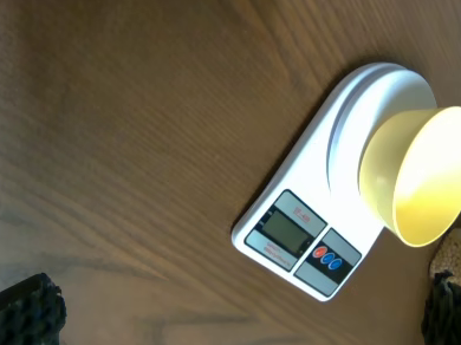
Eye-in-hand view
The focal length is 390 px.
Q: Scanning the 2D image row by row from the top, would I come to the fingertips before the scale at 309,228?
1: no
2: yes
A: 1
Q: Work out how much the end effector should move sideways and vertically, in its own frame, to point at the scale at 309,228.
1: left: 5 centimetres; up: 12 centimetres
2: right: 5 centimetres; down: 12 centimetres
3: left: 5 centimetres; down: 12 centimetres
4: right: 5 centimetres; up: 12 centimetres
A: 2
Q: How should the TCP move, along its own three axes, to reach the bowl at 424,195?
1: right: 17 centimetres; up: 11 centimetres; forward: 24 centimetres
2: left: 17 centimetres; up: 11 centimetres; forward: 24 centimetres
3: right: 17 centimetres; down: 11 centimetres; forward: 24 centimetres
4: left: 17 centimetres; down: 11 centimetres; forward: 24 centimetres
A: 3
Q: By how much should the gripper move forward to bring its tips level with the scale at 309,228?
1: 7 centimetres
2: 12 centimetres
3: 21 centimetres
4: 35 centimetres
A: 3
